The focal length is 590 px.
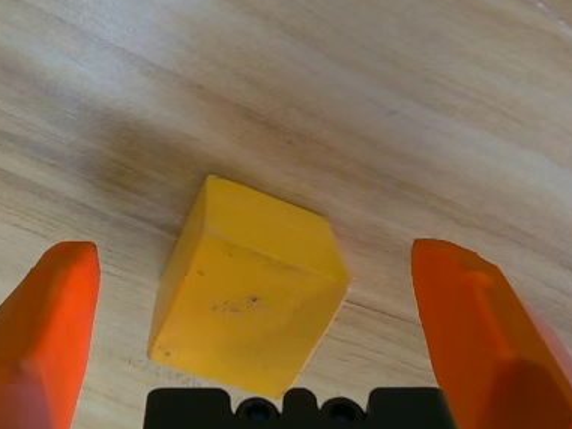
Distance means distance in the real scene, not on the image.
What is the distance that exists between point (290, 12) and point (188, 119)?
0.04 m

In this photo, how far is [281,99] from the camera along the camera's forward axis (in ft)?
0.53

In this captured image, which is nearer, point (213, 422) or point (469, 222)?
point (213, 422)

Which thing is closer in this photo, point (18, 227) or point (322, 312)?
point (322, 312)

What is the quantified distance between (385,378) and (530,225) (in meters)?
0.07

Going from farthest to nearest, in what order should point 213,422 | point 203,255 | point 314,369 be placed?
point 314,369
point 203,255
point 213,422

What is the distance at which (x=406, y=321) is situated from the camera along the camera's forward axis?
0.20m

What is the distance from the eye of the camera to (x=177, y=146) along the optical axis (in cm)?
16.3

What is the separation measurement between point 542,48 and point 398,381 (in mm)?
117

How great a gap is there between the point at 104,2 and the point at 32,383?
0.310ft

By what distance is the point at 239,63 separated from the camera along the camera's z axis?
15.6 centimetres

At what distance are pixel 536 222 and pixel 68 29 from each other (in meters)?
0.15

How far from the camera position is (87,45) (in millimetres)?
149

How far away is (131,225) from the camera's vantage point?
6.77 inches

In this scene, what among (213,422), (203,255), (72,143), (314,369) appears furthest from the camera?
(314,369)

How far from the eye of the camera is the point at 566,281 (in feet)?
0.66

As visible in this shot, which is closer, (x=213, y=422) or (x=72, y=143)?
(x=213, y=422)

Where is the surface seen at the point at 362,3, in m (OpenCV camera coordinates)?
(0.019, -0.054, 0.154)

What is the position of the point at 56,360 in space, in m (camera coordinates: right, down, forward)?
(-0.044, 0.028, 0.109)

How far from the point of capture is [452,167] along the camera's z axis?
177mm

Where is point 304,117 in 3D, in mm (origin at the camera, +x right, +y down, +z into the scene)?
(5, -27, 165)

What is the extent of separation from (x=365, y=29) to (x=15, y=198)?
0.354 ft

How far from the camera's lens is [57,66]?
150 millimetres
